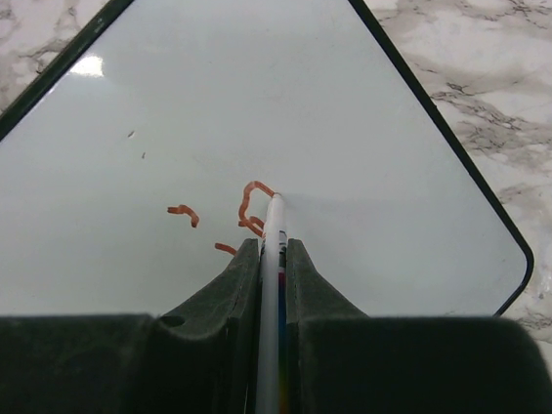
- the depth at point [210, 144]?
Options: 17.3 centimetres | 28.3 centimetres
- 17.3 centimetres
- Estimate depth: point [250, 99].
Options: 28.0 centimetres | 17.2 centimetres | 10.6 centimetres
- 17.2 centimetres
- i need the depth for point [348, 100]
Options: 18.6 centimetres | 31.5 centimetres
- 18.6 centimetres
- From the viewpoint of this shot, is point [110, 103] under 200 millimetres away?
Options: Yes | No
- Yes
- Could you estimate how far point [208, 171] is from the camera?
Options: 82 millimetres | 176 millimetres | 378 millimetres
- 176 millimetres
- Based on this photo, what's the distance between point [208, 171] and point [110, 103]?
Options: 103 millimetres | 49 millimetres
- 49 millimetres
